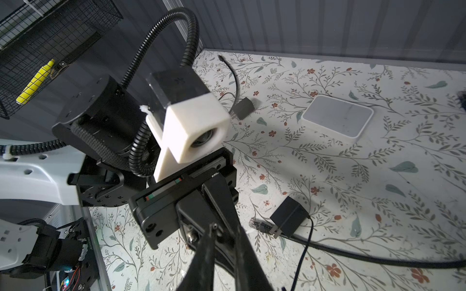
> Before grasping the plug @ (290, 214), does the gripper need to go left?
No.
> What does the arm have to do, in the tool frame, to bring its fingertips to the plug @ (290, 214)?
10.8 cm right / 12.8 cm down / 12.2 cm forward.
